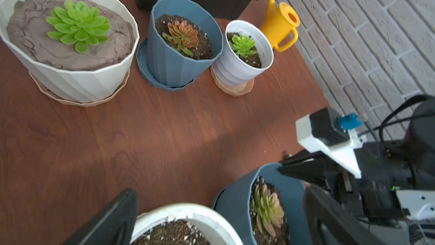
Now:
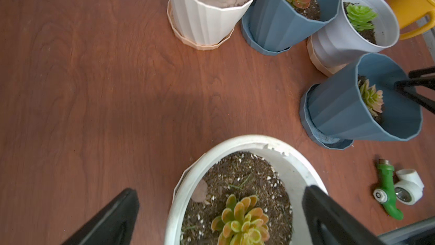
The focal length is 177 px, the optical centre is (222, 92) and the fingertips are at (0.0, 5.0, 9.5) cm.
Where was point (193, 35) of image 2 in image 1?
[72, 96]
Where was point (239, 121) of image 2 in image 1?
[154, 173]
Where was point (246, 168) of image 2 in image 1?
[157, 242]
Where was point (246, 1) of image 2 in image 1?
[128, 52]
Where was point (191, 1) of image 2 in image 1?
[48, 70]
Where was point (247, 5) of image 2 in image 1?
[128, 58]
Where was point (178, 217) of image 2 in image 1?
out of view
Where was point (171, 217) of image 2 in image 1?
out of view
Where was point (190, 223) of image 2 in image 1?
out of view
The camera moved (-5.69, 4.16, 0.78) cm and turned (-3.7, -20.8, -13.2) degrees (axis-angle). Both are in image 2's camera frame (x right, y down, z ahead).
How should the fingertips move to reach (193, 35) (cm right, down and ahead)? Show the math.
Match in image 1: (72, 96)
Lens distortion: small
Without the rotation = (72, 96) rotated by (3.7, 20.8, 13.2) degrees = (162, 63)
Parallax in x = 162 - 193 = -31 px
Pixels from centre = 162 - 222 = -60 px
Depth = (focal length · move right - pixels from centre · move ahead) / parallax = (177 · (-5.69) - (-60) · 0.78) / (-31) = (-1007.13 - (-46.8)) / (-31) = -960.33 / (-31) = 31.0 cm
Right of the camera ≈ -5.0 cm
Down from the camera ≈ -9.4 cm
From the fingertips = (right, down, depth) - fingertips = (-5.0, -9.4, 31.0) - (0.0, 5.0, 9.5) = (-5.0, -14.4, 21.5) cm
Between the fingers? no
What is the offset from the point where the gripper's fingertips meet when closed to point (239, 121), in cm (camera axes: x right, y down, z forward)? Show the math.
Match in image 1: (154, 173)
Lens distortion: small
Without the rotation = (154, 173) rotated by (3.7, 20.8, 13.2) degrees = (208, 145)
Parallax in x = 208 - 239 = -31 px
Pixels from centre = 208 - 222 = -14 px
Depth = (focal length · move right - pixels from centre · move ahead) / parallax = (177 · (-5.69) - (-14) · 0.78) / (-31) = (-1007.13 - (-10.92)) / (-31) = -996.21 / (-31) = 32.1 cm
Right of the camera ≈ 3.2 cm
Down from the camera ≈ 4.9 cm
From the fingertips = (right, down, depth) - fingertips = (3.2, 4.9, 32.1) - (0.0, 5.0, 9.5) = (3.2, -0.1, 22.6) cm
Between the fingers? no
